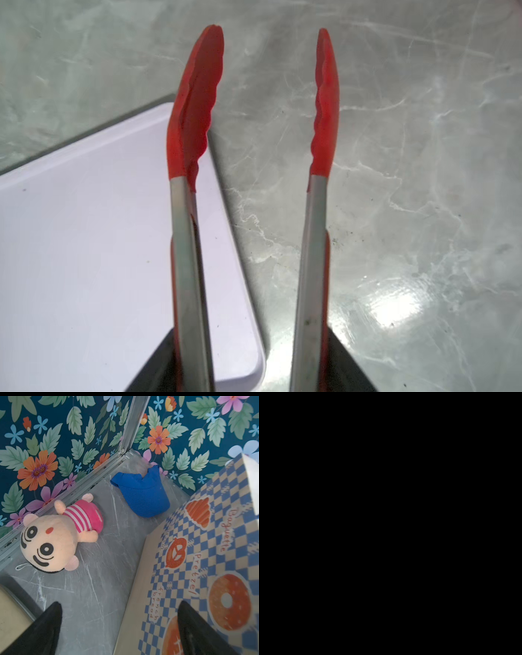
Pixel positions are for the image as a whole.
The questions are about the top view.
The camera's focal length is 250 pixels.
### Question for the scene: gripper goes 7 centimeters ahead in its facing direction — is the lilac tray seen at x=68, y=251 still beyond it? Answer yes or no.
Yes

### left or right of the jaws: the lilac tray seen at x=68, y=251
Left

